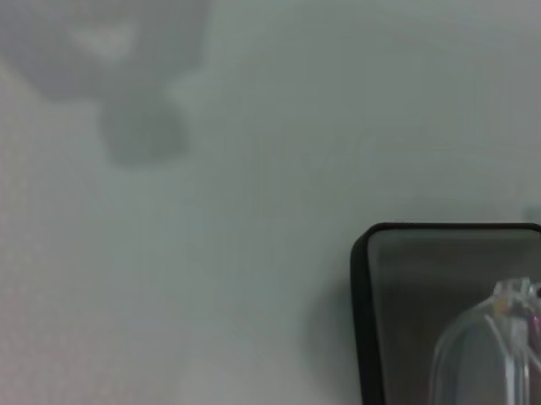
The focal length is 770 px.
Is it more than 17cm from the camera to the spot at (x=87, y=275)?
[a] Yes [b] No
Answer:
a
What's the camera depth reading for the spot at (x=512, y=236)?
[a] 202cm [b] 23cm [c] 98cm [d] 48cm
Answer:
b
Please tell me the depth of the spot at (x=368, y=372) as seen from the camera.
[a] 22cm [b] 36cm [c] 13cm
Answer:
a
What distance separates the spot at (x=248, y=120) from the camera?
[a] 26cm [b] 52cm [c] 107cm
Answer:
a
